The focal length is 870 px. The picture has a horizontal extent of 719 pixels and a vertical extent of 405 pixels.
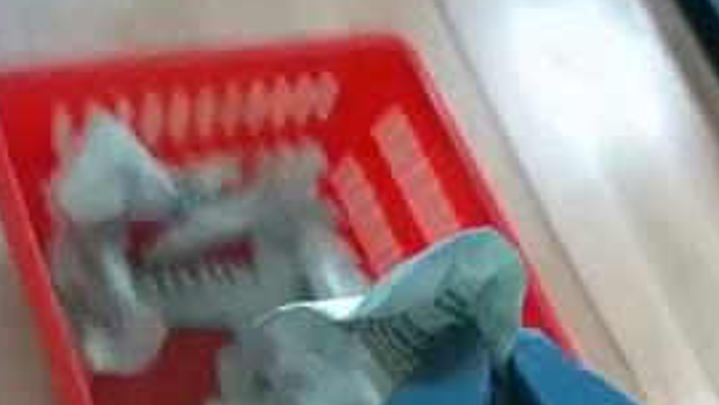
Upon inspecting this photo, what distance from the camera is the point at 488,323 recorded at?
0.10 m

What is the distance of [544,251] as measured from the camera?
0.974ft

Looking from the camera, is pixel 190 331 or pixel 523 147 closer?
pixel 190 331

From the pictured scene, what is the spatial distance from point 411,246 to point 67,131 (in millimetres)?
94

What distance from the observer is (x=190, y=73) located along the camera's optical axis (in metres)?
0.21

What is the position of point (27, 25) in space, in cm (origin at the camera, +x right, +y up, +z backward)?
(-9.7, 5.2, -26.5)

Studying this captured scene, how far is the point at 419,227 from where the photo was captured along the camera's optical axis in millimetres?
239

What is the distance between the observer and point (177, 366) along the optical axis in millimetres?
224

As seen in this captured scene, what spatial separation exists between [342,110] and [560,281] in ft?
0.33

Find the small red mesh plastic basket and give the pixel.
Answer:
(19, 113)

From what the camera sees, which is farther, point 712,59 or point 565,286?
point 712,59

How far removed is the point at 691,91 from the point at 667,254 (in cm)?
9.4

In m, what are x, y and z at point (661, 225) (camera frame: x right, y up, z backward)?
(0.117, -0.009, -0.327)

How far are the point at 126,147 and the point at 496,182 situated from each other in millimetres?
142

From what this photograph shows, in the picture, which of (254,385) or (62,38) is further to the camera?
(62,38)

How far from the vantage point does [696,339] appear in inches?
11.94

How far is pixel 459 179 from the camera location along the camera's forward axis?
0.23m

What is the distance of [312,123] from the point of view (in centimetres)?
24.5
